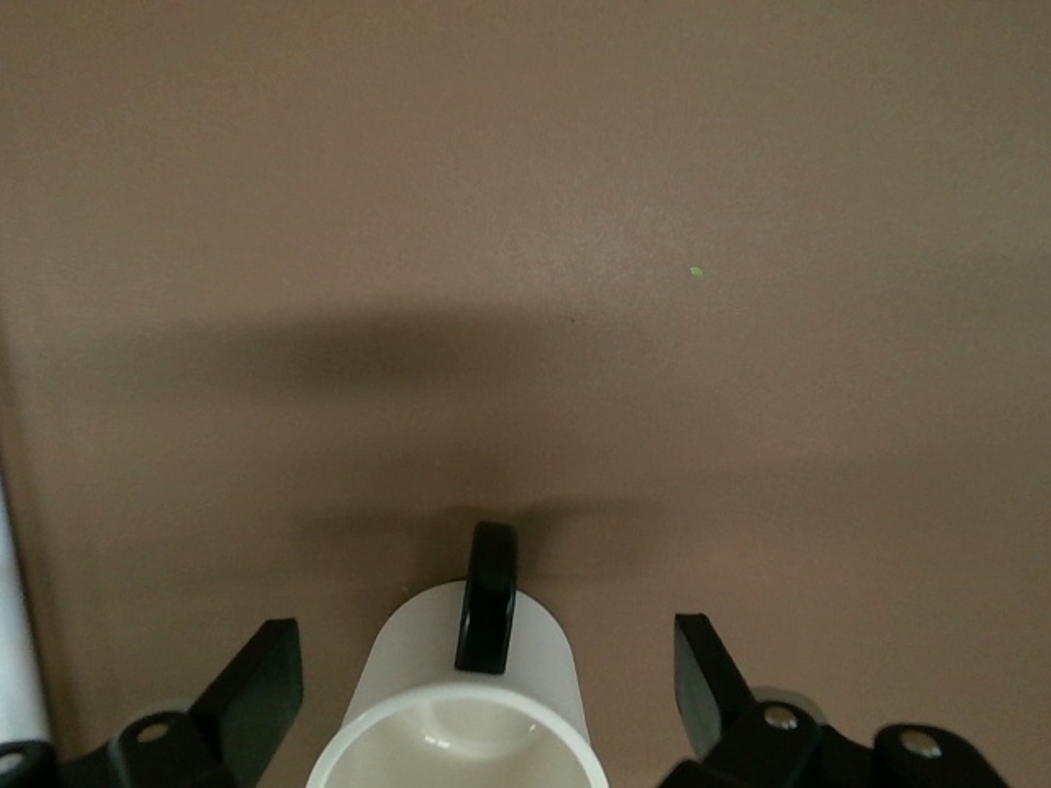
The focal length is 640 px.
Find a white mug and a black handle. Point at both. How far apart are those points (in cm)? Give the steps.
White mug: at (429, 723), depth ≈ 27.3 cm
Black handle: at (486, 616), depth ≈ 20.3 cm
Difference across the image ≈ 7.6 cm
Depth difference = 27.3 - 20.3 = 7.0 cm
Straight-line distance = √(difference across the image² + depth difference²) = √(7.6² + 7.0²) = 10.3 cm
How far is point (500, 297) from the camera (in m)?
0.250
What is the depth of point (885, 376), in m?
0.258
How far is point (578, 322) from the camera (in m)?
0.252
